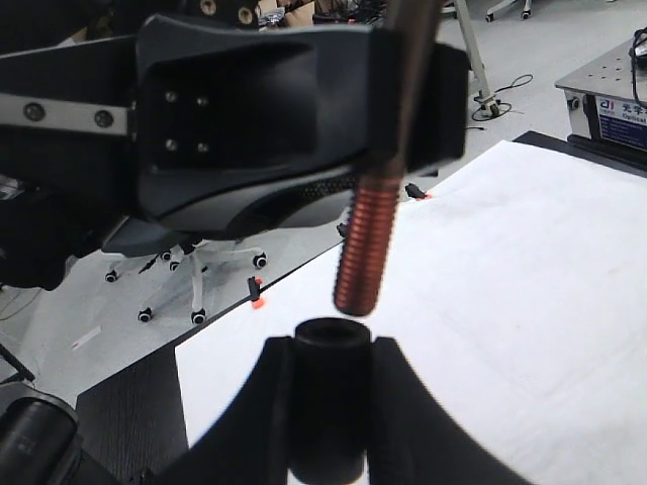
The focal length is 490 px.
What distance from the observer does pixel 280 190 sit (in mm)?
110

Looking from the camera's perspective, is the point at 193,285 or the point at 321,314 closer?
the point at 321,314

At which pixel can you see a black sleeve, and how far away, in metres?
(329, 404), 0.104 metres

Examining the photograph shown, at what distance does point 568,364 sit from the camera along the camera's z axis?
1.399 ft

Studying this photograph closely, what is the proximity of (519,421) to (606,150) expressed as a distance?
44.6cm

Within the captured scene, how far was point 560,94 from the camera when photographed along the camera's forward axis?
210.9 cm

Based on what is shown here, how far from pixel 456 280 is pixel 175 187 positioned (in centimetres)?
49.4

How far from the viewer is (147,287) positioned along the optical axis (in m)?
2.738

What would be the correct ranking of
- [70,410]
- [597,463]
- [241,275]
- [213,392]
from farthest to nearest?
1. [241,275]
2. [213,392]
3. [70,410]
4. [597,463]

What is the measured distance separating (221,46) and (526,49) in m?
2.941

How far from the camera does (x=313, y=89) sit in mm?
95

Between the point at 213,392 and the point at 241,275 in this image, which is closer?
the point at 213,392

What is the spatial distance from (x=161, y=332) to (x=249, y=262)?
1.676 ft

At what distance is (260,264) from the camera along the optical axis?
2.391 m

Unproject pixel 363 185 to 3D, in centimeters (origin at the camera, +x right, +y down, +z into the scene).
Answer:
(0.7, -0.7, 9.8)

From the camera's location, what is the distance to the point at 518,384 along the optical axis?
43.2 centimetres

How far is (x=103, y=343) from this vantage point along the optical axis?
2.442 m

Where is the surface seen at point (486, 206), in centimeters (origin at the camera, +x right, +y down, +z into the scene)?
(20.9, -2.1, 66.0)
